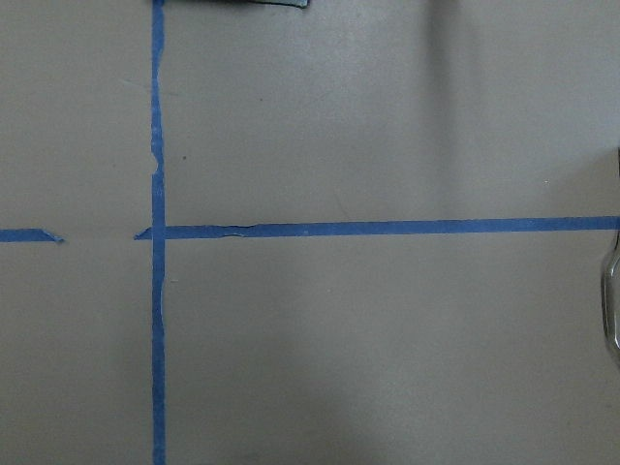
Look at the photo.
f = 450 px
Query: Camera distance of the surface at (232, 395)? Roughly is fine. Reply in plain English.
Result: Along the camera's viewing axis, the surface at (232, 395) is 34 centimetres out.
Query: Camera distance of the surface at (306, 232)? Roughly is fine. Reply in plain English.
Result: Along the camera's viewing axis, the surface at (306, 232) is 34 centimetres out.
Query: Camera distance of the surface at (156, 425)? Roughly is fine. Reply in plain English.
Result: Along the camera's viewing axis, the surface at (156, 425) is 34 centimetres out.
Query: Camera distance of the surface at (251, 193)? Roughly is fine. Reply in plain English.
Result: Along the camera's viewing axis, the surface at (251, 193) is 34 centimetres out.
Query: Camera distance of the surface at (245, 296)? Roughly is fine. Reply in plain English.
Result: Along the camera's viewing axis, the surface at (245, 296) is 34 centimetres out.
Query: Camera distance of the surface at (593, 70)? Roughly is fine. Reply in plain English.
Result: Along the camera's viewing axis, the surface at (593, 70) is 34 centimetres out.
